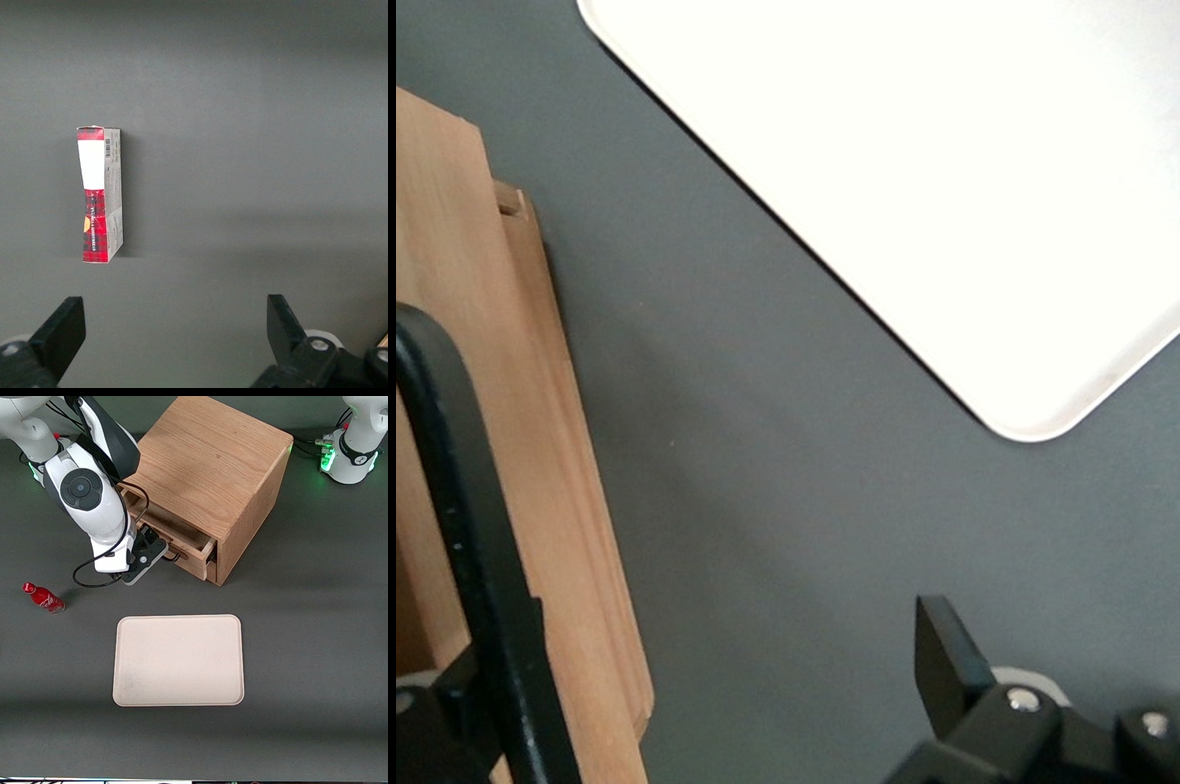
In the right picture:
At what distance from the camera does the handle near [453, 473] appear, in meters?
0.108 meters
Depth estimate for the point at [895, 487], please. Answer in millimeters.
387 millimeters
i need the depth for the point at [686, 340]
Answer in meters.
0.381 meters
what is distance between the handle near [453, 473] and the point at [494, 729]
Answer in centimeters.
4.8 centimeters
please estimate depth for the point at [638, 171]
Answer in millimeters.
365 millimeters
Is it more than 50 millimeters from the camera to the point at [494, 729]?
yes
